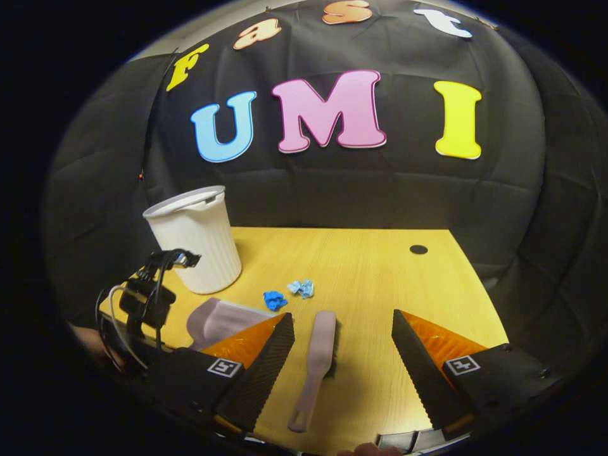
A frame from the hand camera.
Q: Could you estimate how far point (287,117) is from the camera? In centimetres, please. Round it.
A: 60 centimetres
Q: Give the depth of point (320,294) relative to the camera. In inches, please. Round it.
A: 16 inches
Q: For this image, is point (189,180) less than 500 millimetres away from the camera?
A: No
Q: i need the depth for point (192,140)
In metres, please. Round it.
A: 0.75 metres
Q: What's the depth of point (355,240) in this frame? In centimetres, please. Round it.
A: 63 centimetres
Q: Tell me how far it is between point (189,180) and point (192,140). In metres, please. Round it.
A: 0.22 metres
